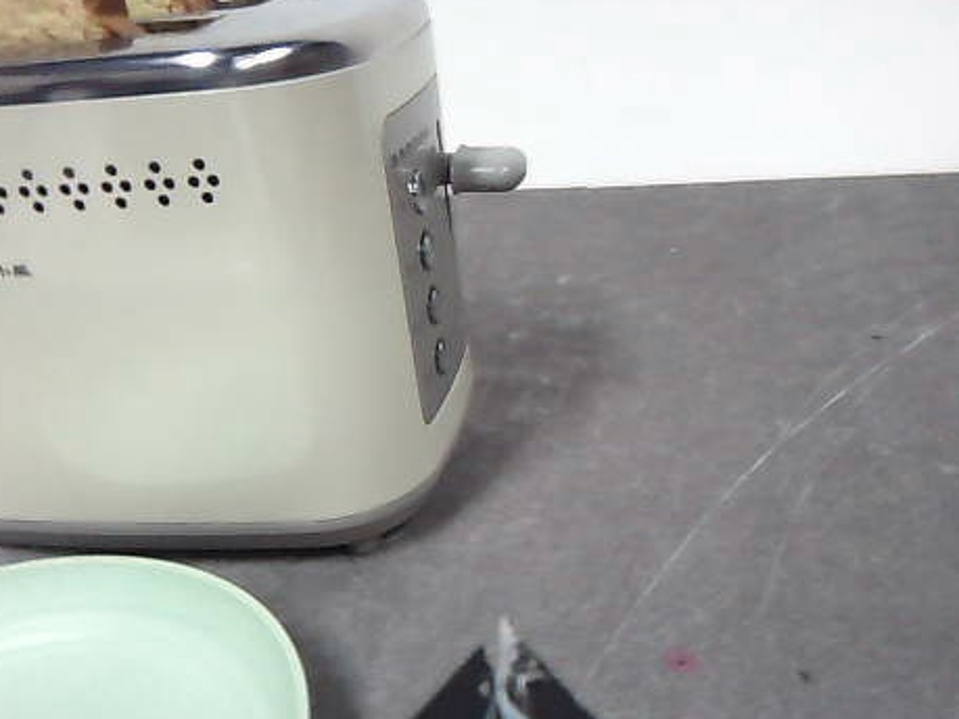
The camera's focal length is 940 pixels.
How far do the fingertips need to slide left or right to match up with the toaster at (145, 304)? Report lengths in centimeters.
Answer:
11.4 cm to the left
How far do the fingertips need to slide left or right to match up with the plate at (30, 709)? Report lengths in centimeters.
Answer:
15.1 cm to the left
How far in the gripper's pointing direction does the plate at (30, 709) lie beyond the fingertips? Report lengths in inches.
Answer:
5.6 in
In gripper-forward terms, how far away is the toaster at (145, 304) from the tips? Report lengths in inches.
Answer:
7.4 in
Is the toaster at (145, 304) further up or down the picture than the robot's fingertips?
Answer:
up
